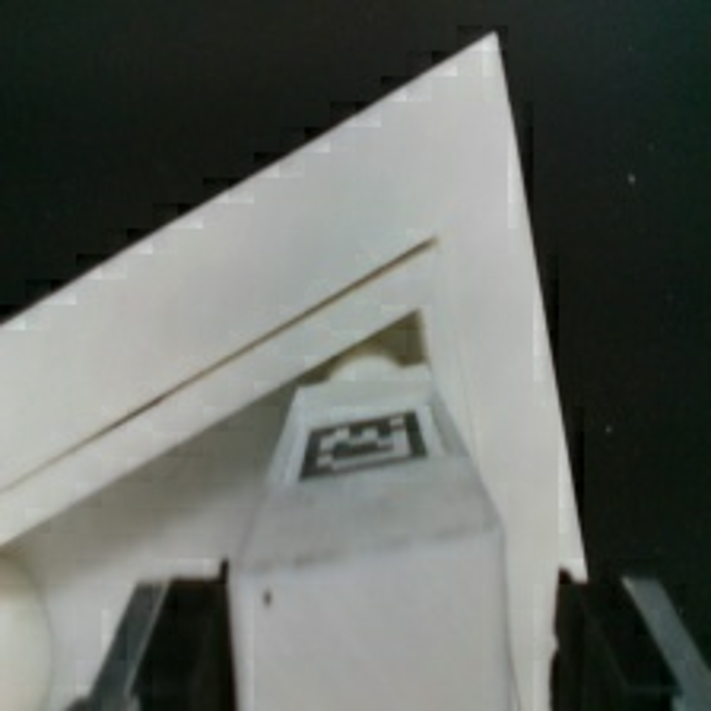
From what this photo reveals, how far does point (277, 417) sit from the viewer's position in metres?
0.144

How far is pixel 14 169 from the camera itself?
0.142 metres

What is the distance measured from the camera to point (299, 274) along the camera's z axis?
0.382ft

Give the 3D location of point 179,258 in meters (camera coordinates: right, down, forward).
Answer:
(-0.042, -0.012, 0.116)

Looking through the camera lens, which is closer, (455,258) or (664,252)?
(455,258)

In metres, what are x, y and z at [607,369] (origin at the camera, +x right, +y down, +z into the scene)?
(0.073, 0.003, 0.148)

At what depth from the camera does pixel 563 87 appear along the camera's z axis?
5.58 inches

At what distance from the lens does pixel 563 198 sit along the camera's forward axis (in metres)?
0.144

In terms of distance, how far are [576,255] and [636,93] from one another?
30 mm

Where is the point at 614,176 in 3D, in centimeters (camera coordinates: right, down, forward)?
(7.2, -2.8, 14.4)

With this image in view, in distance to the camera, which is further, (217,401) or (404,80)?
(404,80)

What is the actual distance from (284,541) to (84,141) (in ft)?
0.391

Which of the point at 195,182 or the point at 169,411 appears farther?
the point at 195,182

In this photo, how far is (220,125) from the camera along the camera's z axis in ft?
0.464

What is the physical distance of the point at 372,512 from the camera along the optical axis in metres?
0.063

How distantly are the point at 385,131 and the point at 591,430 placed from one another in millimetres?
83

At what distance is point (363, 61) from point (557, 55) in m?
0.054

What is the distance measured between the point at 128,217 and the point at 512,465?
4.37 inches

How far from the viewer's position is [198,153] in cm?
14.2

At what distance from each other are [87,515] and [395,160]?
106 millimetres

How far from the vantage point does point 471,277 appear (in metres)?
0.116
